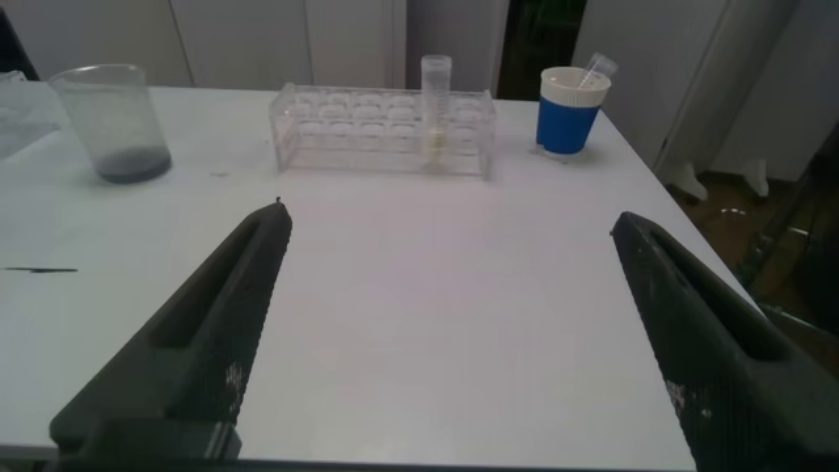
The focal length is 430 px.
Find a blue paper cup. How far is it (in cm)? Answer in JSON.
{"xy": [569, 104], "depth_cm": 47.2}
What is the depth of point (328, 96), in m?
0.484
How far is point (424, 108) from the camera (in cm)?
45.5
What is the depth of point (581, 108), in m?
0.475
